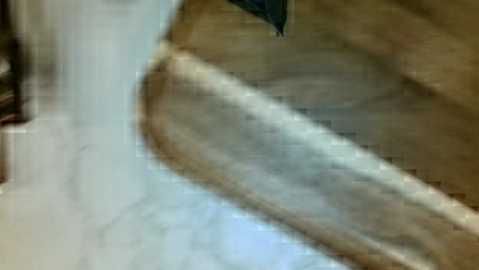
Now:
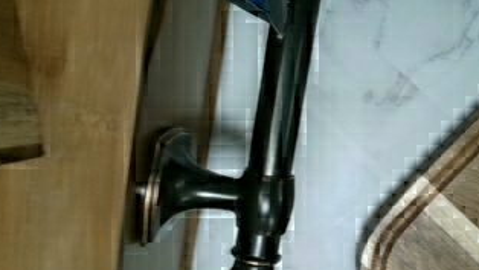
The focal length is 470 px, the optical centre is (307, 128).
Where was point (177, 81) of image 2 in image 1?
out of view
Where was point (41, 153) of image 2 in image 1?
out of view
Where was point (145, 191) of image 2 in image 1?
out of view
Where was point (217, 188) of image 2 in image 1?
out of view
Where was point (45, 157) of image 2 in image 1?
out of view
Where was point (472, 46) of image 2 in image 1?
out of view
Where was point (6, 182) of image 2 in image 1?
out of view
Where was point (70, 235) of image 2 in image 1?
out of view
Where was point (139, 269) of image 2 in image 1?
out of view
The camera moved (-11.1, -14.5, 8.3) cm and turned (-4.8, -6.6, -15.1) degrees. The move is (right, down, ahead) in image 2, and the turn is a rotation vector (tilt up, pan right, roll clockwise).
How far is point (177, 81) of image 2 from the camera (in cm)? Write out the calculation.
Same point in image 1: out of view, so can't triangulate
Depth ≈ 21.7 cm
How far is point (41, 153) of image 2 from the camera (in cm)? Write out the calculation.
Same point in image 1: out of view, so can't triangulate
Depth ≈ 17.0 cm
